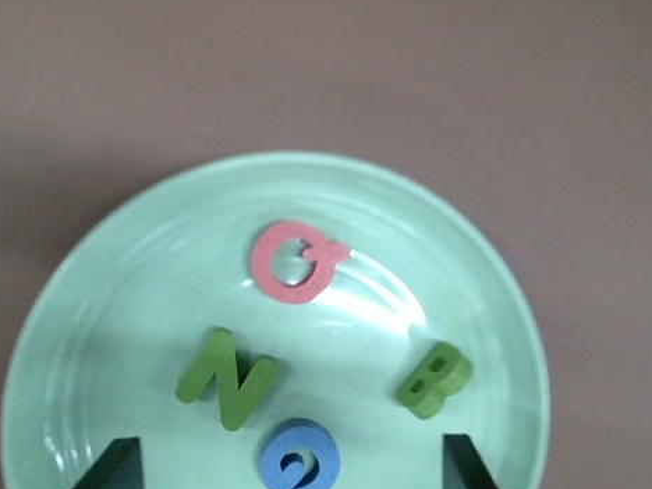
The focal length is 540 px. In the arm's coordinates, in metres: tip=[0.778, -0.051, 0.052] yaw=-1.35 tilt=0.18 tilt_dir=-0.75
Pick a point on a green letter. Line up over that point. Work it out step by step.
Green letter: pixel (218, 361)
Where the gripper would land: (282, 405)
Error right in the image ≈ -0.024 m
Error up in the image ≈ 0.020 m
Image right, in the arm's axes = (cos(yaw), sin(yaw)) = (cos(-1.35), sin(-1.35)) = (0.219, -0.976)
Image up, in the arm's axes = (-sin(yaw), cos(yaw)) = (0.976, 0.219)
Move = error right · image right + error up · image up = -0.024 · (0.219, -0.976) + 0.020 · (0.976, 0.219) = (0.014, 0.028) m
Goal = tip + move = (0.778, -0.051) + (0.014, 0.028) = (0.792, -0.023) m
Length of the move = √(0.014² + 0.028²) = 0.031 m
Lined up to begin with (within 0.02 m)? 0.031 ≥ 0.02, so no
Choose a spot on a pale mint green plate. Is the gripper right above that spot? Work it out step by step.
Pale mint green plate: pixel (131, 305)
Where the gripper would land: (282, 405)
Error right in the image ≈ -0.054 m
Error up in the image ≈ 0.041 m
Image right, in the arm's axes = (cos(yaw), sin(yaw)) = (cos(-1.35), sin(-1.35)) = (0.219, -0.976)
Image up, in the arm's axes = (-sin(yaw), cos(yaw)) = (0.976, 0.219)
Move = error right · image right + error up · image up = -0.054 · (0.219, -0.976) + 0.041 · (0.976, 0.219) = (0.028, 0.062) m
Goal = tip + move = (0.778, -0.051) + (0.028, 0.062) = (0.806, 0.011) m
Length of the move = √(0.028² + 0.062²) = 0.068 m
Lined up (within 0.02 m)? 0.068 ≥ 0.02, so no
